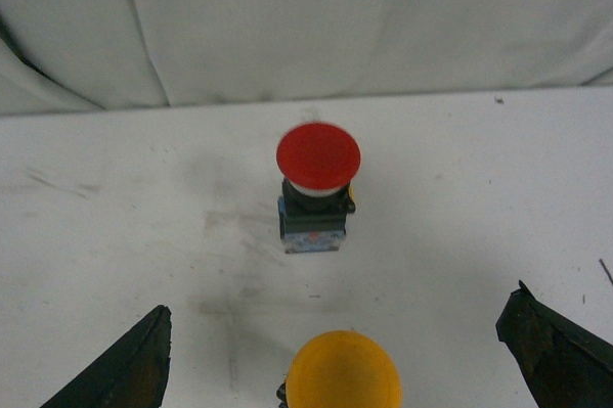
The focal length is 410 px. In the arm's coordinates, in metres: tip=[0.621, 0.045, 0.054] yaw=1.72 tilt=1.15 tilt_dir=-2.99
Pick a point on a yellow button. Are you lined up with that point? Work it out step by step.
Yellow button: pixel (344, 392)
Spot straight below the gripper: (311, 361)
Error right in the image ≈ 0.011 m
Error up in the image ≈ -0.010 m
Image right, in the arm's axes = (cos(yaw), sin(yaw)) = (cos(1.72), sin(1.72)) = (-0.149, 0.989)
Image up, in the arm's axes = (-sin(yaw), cos(yaw)) = (-0.989, -0.149)
Move = error right × image right + error up × image up = 0.011 × (-0.149, 0.989) + (-0.010) × (-0.989, -0.149) = (0.008, 0.012) m
New position = tip + move = (0.621, 0.045) + (0.008, 0.012) = (0.629, 0.057) m
Length of the move = √(0.008² + 0.012²) = 0.014 m
Lined up (within 0.02 m)? 0.014 < 0.02, so yes
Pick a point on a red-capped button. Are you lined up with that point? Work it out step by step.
Red-capped button: pixel (319, 156)
Spot straight below the gripper: (311, 361)
Error right in the image ≈ 0.005 m
Error up in the image ≈ 0.087 m
Image right, in the arm's axes = (cos(yaw), sin(yaw)) = (cos(1.72), sin(1.72)) = (-0.149, 0.989)
Image up, in the arm's axes = (-sin(yaw), cos(yaw)) = (-0.989, -0.149)
Move = error right × image right + error up × image up = 0.005 × (-0.149, 0.989) + 0.087 × (-0.989, -0.149) = (-0.087, -0.008) m
New position = tip + move = (0.621, 0.045) + (-0.087, -0.008) = (0.534, 0.037) m
Length of the move = √((-0.087)² + (-0.008)²) = 0.087 m
Lined up (within 0.02 m)? 0.087 ≥ 0.02, so no
